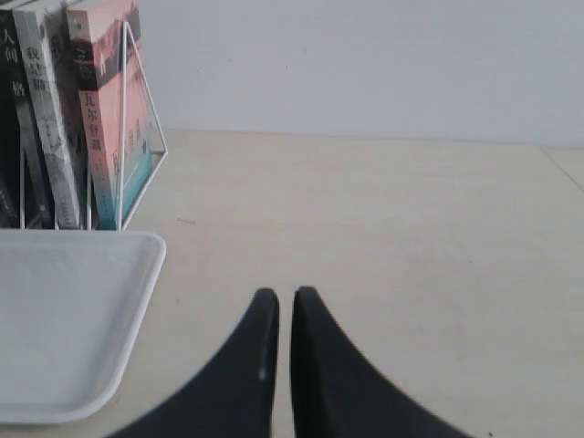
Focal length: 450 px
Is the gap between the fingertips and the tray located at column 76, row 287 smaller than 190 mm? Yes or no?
no
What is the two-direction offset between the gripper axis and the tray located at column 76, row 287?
180 mm to the left, 133 mm down
